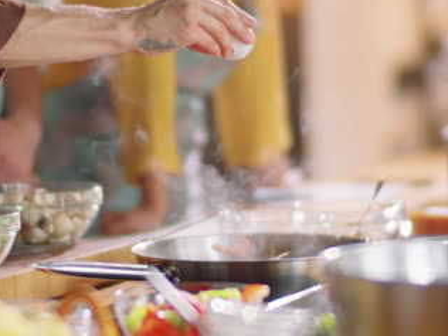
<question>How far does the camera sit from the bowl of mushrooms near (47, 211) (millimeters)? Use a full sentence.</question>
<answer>The bowl of mushrooms near (47, 211) sits 1771 millimeters from the camera.</answer>
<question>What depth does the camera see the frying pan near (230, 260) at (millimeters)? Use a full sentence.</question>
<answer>The depth of the frying pan near (230, 260) is 1605 millimeters.</answer>
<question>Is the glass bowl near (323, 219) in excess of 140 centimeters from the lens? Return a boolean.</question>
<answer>True</answer>
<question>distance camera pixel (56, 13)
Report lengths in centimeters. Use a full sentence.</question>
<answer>From where the picture was taken, pixel (56, 13) is about 160.2 centimeters away.</answer>
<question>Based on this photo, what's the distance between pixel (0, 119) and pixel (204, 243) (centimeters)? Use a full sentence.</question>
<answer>The 3D distance between pixel (0, 119) and pixel (204, 243) comes to 66.3 centimeters.</answer>
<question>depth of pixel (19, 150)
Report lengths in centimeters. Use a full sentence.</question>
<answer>Pixel (19, 150) is at a depth of 224.0 centimeters.</answer>
